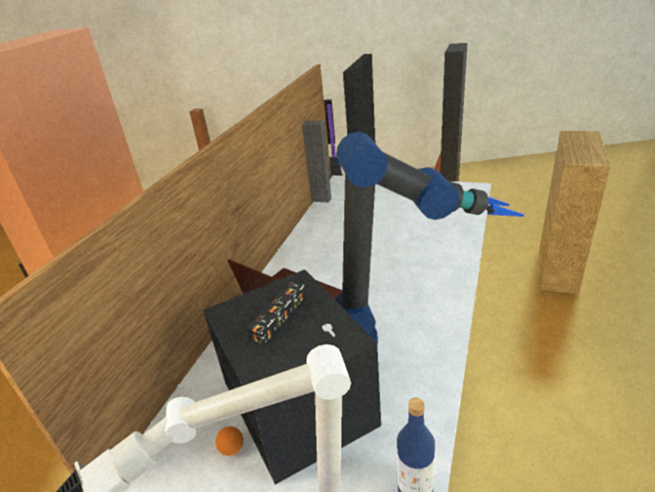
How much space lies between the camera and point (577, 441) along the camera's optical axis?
1856 millimetres

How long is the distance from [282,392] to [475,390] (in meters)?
1.608

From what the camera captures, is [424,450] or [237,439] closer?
[424,450]

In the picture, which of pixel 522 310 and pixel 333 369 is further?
pixel 522 310

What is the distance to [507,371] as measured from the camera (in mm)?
2162

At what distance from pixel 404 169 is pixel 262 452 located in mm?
786

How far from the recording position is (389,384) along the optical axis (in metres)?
1.331

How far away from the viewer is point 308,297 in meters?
1.227

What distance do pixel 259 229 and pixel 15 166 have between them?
3.712 ft

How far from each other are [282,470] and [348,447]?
0.178 metres

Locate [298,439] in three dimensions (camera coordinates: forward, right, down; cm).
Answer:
(107.6, -6.6, 44.1)

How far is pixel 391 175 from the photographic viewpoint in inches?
45.47

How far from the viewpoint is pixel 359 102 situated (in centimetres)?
236.2

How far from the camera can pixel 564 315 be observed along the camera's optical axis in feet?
7.957

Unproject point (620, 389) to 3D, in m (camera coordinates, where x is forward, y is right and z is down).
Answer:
(2.037, 1.209, 0.595)

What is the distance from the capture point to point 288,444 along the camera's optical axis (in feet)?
3.492

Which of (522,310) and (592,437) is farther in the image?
(522,310)
